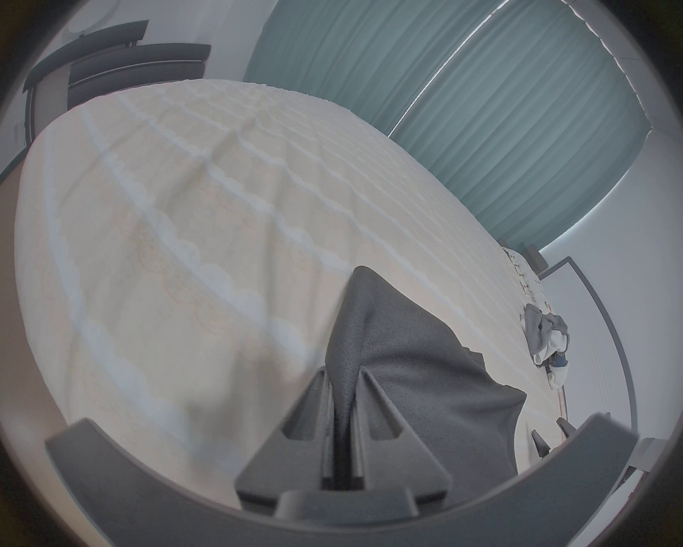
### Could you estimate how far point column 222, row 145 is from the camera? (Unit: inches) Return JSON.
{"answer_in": 6.3}

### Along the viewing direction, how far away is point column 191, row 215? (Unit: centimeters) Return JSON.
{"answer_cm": 11.3}

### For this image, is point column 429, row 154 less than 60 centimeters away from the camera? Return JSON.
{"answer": false}

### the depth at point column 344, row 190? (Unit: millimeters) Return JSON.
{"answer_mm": 241}

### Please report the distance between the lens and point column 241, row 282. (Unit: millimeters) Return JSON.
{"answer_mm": 112}

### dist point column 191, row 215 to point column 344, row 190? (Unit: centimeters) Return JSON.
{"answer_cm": 18.8}

